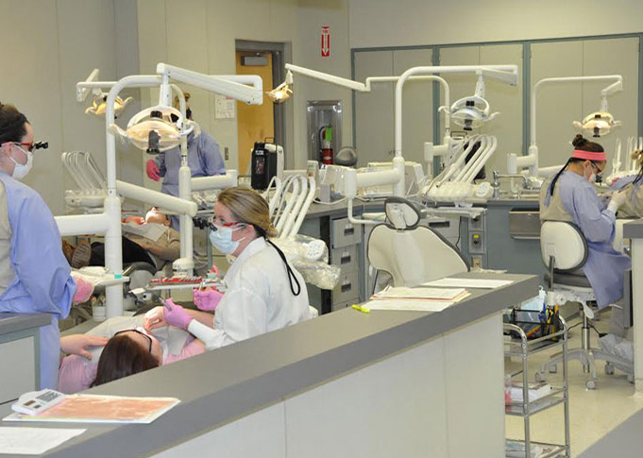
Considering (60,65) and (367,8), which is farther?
(367,8)

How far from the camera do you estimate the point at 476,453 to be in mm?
3436

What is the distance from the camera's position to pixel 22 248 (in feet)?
11.1

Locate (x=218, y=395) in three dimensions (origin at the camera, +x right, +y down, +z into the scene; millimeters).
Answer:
(-226, 364, 2135)

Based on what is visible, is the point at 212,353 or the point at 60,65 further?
the point at 60,65

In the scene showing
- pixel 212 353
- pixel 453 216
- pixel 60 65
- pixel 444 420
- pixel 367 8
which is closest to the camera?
pixel 212 353

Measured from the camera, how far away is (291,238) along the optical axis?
5059 millimetres

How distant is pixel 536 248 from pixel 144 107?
398 cm

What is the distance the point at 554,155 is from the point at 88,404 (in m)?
8.92

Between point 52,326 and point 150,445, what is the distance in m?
1.66

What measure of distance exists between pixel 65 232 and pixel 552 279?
115 inches

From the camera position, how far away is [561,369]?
578 centimetres

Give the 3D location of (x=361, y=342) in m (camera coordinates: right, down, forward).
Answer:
(0.11, 0.31, 2.62)

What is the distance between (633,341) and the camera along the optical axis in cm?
545

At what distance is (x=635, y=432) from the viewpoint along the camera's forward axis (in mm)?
1524

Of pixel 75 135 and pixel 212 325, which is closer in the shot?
pixel 212 325

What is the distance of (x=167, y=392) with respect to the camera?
213 cm

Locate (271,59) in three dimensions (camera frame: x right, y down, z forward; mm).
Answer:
(-565, -1918, 10992)

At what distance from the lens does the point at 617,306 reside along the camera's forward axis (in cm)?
580

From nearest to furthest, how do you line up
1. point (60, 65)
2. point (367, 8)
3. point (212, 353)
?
1. point (212, 353)
2. point (60, 65)
3. point (367, 8)

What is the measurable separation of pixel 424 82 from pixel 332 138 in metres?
1.24

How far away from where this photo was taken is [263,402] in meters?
2.26

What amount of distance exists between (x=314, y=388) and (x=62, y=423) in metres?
0.83
